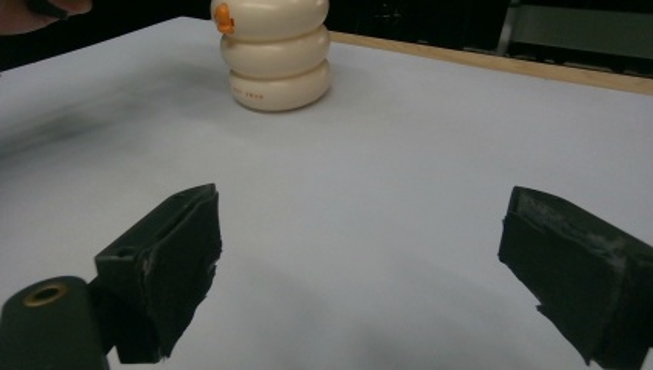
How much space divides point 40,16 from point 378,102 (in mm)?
279

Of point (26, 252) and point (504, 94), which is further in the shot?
point (504, 94)

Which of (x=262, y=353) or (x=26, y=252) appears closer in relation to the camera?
(x=262, y=353)

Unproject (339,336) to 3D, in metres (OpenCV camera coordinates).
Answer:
(0.006, 0.070, 0.154)

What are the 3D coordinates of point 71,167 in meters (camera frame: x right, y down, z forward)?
(-0.206, -0.014, 0.268)

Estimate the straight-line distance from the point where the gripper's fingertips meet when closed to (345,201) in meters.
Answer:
0.109

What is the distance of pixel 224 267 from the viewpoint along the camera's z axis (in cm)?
18.7

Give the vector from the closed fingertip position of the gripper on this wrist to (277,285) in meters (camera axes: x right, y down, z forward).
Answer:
(-0.034, 0.047, 0.064)

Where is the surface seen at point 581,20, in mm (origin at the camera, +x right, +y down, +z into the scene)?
(1002, -642, 1305)

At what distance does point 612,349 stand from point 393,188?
0.167 meters

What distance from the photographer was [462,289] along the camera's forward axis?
16.9 cm

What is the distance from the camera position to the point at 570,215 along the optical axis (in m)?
0.074

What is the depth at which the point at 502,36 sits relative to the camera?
1469 millimetres

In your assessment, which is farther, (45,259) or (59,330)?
(45,259)

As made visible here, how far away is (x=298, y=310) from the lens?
6.51 inches

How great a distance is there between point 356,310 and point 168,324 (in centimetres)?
11.3

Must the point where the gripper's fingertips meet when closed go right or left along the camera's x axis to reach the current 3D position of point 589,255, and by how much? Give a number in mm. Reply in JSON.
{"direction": "right", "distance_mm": 44}

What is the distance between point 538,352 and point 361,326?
0.077m

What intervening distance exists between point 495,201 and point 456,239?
0.146 feet

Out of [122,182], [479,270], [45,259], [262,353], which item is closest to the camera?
[262,353]

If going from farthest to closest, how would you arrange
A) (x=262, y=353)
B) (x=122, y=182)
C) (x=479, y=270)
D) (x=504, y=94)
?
(x=504, y=94)
(x=122, y=182)
(x=479, y=270)
(x=262, y=353)

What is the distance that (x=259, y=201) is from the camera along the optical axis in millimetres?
226

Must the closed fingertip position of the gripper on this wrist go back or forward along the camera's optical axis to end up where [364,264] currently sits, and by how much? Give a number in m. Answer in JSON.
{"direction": "forward", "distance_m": 0.071}

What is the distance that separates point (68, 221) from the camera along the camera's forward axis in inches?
8.74

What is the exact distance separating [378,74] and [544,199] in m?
0.318

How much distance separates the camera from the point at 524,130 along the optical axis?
0.272 meters

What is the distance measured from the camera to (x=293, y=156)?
0.862ft
